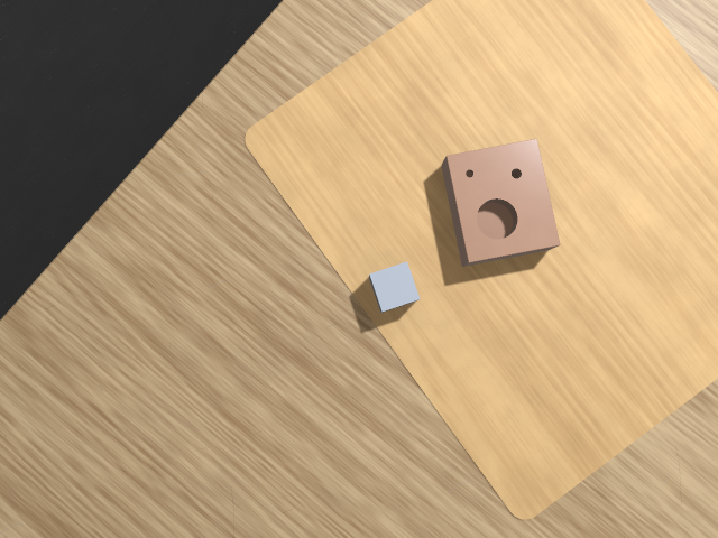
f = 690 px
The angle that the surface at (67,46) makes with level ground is 90°.
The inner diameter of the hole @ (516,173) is 1.0 cm.
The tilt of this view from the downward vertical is 5°.
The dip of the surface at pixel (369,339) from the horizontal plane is 0°.
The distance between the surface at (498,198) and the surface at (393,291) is 13.0 cm.
